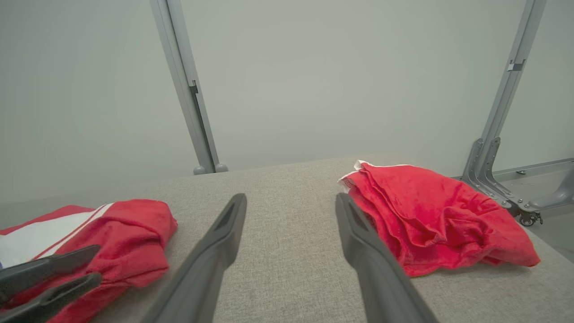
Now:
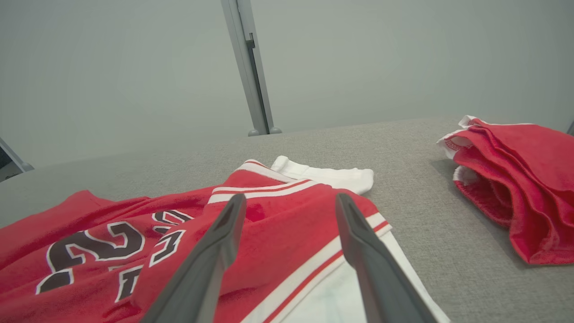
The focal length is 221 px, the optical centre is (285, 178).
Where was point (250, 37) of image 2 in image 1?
[193, 84]
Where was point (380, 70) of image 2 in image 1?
[311, 115]
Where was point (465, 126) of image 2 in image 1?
[357, 168]
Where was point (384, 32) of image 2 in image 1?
[312, 85]
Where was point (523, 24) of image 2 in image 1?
[419, 79]
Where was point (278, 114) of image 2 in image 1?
[223, 152]
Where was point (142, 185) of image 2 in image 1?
hidden
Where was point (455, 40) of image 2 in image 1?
[369, 92]
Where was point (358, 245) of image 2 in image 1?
on the gripper
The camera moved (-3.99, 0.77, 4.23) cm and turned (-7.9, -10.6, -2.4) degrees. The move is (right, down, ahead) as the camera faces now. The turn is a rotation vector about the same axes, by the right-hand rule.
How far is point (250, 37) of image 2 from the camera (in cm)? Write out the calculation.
In image 1: (193, 84)
Lens distortion: small
With the camera's turn undone = (193, 84) rotated by (7.9, 10.6, 2.4) degrees = (238, 49)
Parallax in x = 238 - 250 = -12 px
Pixels from centre = 238 - 285 = -47 px
Depth = (focal length * move right - pixels from centre * move ahead) / parallax = (221 * (-3.99) - (-47) * 4.23) / (-12) = (-881.79 - (-198.81)) / (-12) = -682.98 / (-12) = 56.9 cm
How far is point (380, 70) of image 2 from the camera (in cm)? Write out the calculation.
In image 1: (311, 115)
Lens distortion: small
With the camera's turn undone = (311, 115) rotated by (7.9, 10.6, 2.4) degrees = (360, 79)
Parallax in x = 360 - 380 = -20 px
Pixels from centre = 360 - 285 = 75 px
Depth = (focal length * move right - pixels from centre * move ahead) / parallax = (221 * (-3.99) - 75 * 4.23) / (-20) = (-881.79 - 317.25) / (-20) = -1199.04 / (-20) = 60.0 cm
